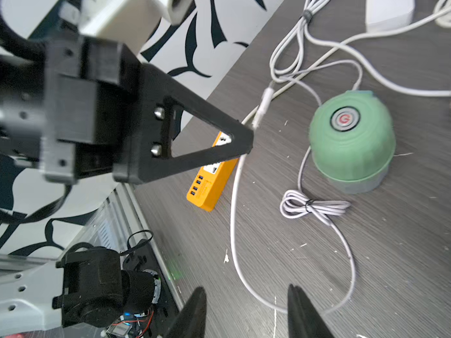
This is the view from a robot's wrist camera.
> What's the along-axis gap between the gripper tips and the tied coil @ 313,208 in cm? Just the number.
18.2
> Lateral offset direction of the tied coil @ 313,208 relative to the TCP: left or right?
right
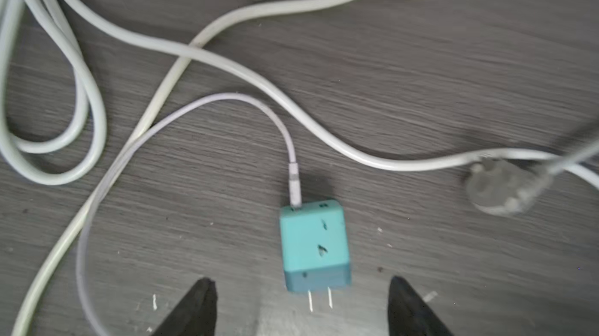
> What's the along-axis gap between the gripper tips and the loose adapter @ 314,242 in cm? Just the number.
6.3
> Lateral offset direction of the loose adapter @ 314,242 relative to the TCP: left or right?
right
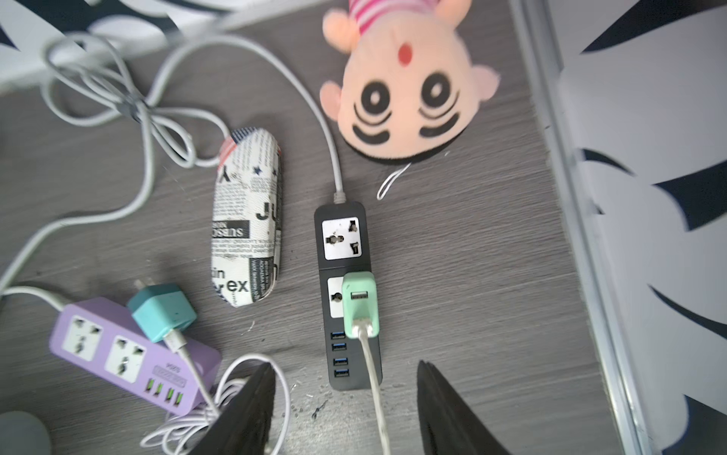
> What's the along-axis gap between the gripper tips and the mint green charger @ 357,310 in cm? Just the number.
7.8
